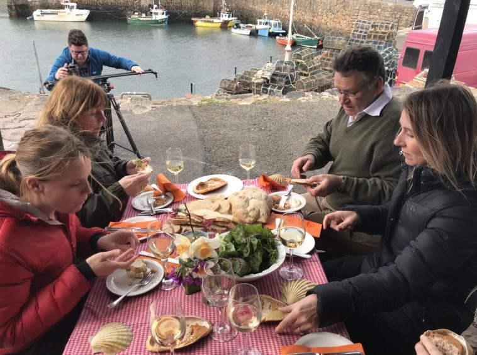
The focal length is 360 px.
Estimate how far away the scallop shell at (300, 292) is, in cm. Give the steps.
Edges: (281, 300), (315, 283)
Physical size ~ 17.6 cm
Apparent size = sqrt((315 - 281)**2 + (300 - 283)**2) = 38 px
Depth = focal length * physical size / apparent size = 360 * 17.6 / 38 = 166.7 cm
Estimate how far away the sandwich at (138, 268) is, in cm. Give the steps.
Edges: (127, 269), (147, 269)
Physical size ~ 10.2 cm
Apparent size = 147 - 127 = 20 px
Depth = focal length * physical size / apparent size = 360 * 10.2 / 20 = 183.6 cm
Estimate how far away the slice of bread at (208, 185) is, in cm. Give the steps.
Edges: (193, 192), (225, 180)
Physical size ~ 25.2 cm
Apparent size = sqrt((225 - 193)**2 + (192 - 180)**2) = 34 px
Depth = focal length * physical size / apparent size = 360 * 25.2 / 34 = 266.8 cm
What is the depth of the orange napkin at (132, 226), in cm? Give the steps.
Edges: (108, 229), (161, 228)
Physical size ~ 32.7 cm
Apparent size = sqrt((161 - 108)**2 + (229 - 228)**2) = 53 px
Depth = focal length * physical size / apparent size = 360 * 32.7 / 53 = 222.1 cm
